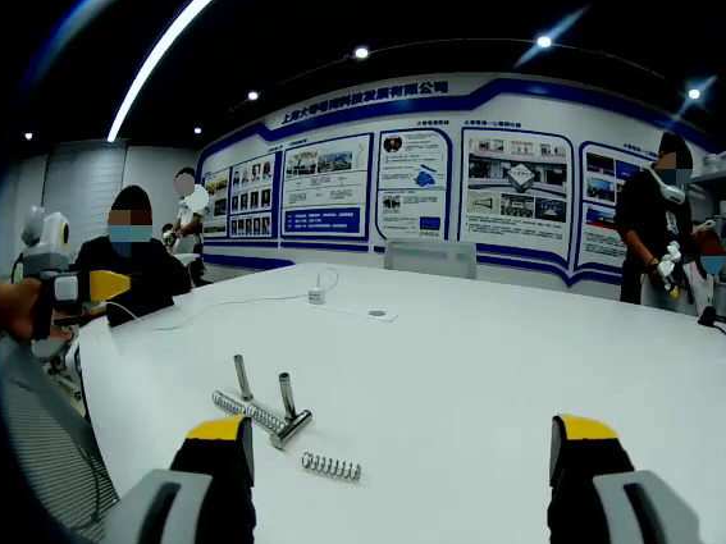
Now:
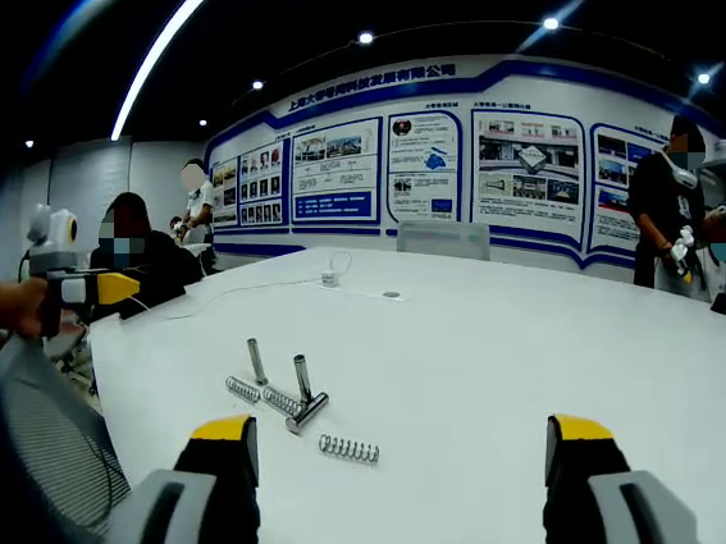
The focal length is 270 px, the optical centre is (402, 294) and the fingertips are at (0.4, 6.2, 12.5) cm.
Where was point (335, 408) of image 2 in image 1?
[318, 425]
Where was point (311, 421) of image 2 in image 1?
[295, 438]
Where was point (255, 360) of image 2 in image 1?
[241, 376]
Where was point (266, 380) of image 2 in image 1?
[252, 396]
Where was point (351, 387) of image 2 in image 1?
[334, 405]
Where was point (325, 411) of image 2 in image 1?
[309, 428]
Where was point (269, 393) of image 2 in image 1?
[253, 410]
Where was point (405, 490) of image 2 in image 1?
[387, 506]
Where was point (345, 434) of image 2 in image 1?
[326, 452]
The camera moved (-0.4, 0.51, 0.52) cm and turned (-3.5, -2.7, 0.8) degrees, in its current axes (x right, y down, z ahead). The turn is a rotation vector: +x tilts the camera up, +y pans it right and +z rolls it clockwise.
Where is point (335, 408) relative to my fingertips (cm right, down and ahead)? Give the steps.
Match in image 1: (318, 425)
Lens distortion: too large to triangulate
Depth ≈ 26.1 cm
Right of the camera ≈ -7.1 cm
Down from the camera ≈ 12.0 cm
From the fingertips = (right, down, depth) - fingertips = (-7.1, 12.0, 26.1) - (0.4, 6.2, 12.5) = (-7.5, 5.8, 13.6) cm
If I closed now, would that point be between the fingertips? no
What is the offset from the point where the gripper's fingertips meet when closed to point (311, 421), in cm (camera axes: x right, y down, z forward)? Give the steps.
Match in image 1: (295, 438)
Lens distortion: too large to triangulate
Depth ≈ 23.8 cm
Right of the camera ≈ -9.1 cm
Down from the camera ≈ 12.7 cm
From the fingertips = (right, down, depth) - fingertips = (-9.1, 12.7, 23.8) - (0.4, 6.2, 12.5) = (-9.5, 6.5, 11.3) cm
If I closed now, would that point be between the fingertips? no
